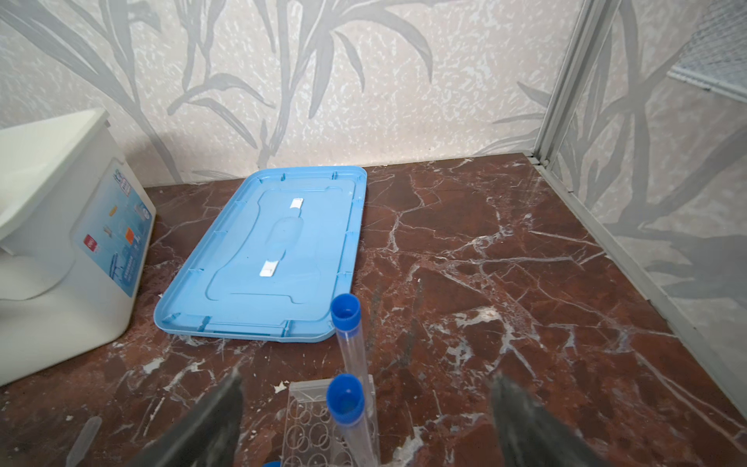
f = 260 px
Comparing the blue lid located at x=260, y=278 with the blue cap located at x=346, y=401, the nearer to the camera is the blue cap.
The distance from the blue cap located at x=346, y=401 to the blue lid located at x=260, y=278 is 28.8 cm.
